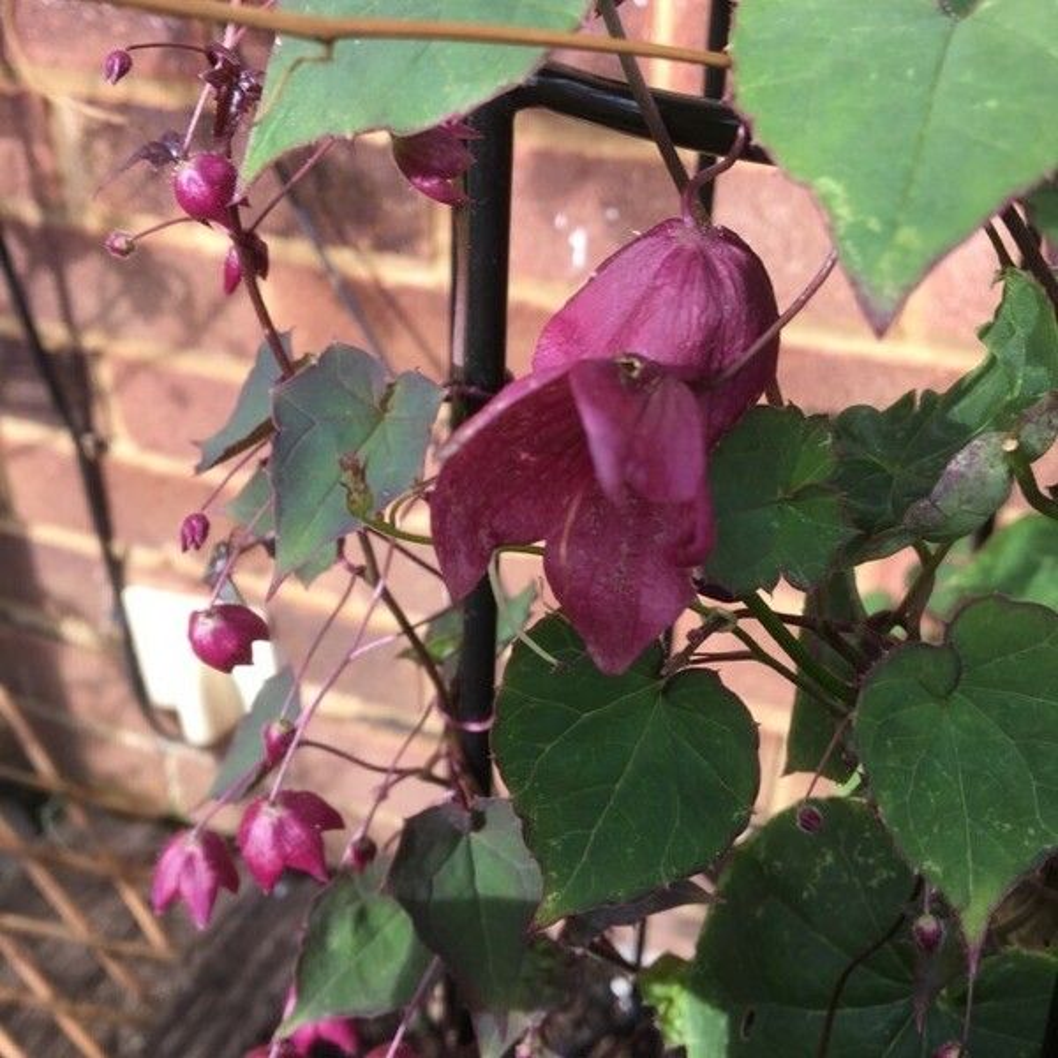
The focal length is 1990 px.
<question>I need the width of the maroon flower petal at pixel (508, 476). Use inches.</question>
<answer>About 0.8 inches.</answer>
<question>How much is the width of the green leaf at pixel (619, 769)? Use inches.</question>
<answer>About 1.8 inches.</answer>
<question>How wide is the black metal stake at pixel (480, 381), for grasping purposes? Use inches.</question>
<answer>About 0.3 inches.</answer>
<question>What's the span of the maroon flower petal at pixel (508, 476) along its longest direction? Use inches.</question>
<answer>About 1.4 inches.</answer>
<question>What is the distance between the camera and the maroon flower petal at pixel (508, 476)? Use inches.</question>
<answer>About 11.9 inches.</answer>
